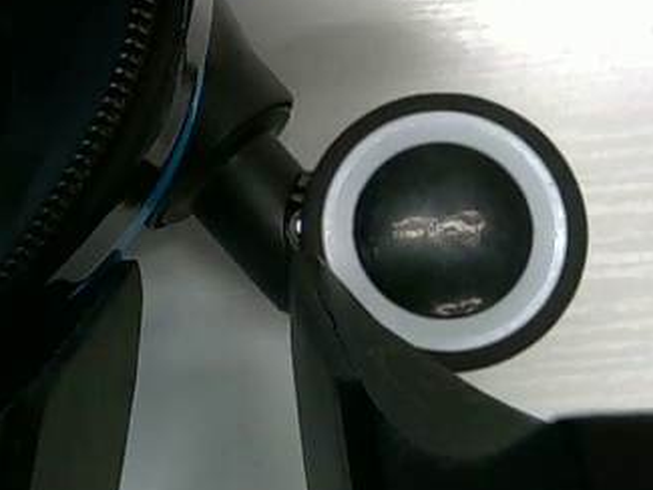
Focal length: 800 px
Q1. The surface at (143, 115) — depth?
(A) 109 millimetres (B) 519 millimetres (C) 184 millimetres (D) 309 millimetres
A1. A

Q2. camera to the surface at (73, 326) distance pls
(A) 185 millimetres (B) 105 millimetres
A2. B

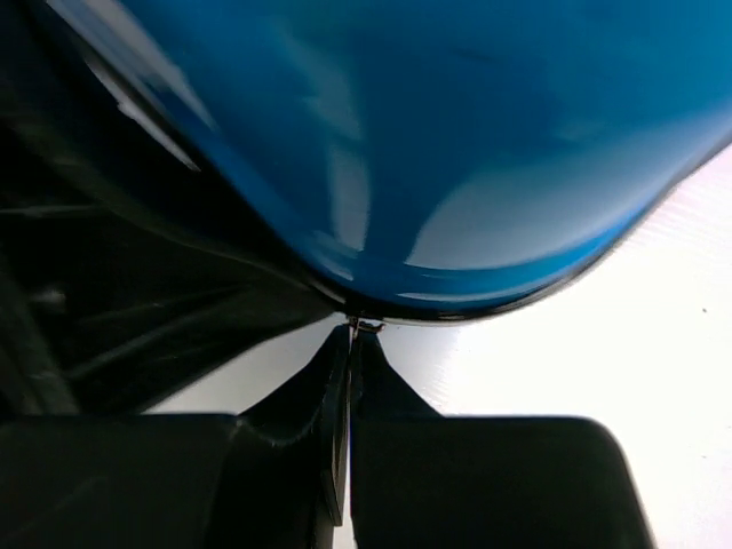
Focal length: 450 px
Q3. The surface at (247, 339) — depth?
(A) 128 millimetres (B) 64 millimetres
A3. A

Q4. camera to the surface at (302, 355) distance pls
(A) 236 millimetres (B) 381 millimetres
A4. A

